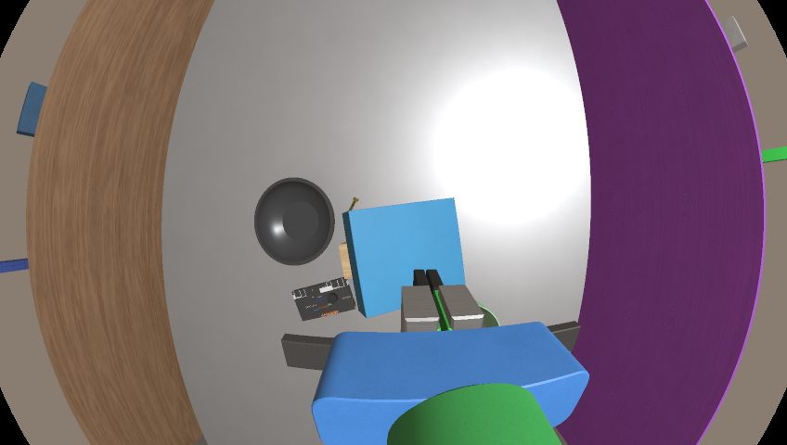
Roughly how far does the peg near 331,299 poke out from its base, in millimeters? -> around 8 millimetres
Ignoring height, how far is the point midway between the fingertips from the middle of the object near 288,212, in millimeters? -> around 163 millimetres
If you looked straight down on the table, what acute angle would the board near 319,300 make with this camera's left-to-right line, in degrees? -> around 17°
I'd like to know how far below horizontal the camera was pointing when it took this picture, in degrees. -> around 88°
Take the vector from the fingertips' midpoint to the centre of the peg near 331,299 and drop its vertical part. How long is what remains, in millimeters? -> around 128 millimetres
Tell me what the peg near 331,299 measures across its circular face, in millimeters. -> around 14 millimetres
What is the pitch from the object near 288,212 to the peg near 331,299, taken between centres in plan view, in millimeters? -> around 117 millimetres
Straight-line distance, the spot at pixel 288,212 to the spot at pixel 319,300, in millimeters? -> around 134 millimetres
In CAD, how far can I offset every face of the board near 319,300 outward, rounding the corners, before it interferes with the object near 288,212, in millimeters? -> around 38 millimetres
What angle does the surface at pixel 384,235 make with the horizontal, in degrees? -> around 24°
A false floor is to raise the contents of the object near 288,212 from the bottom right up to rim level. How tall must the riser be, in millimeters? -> around 32 millimetres
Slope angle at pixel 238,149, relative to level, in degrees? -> around 0°
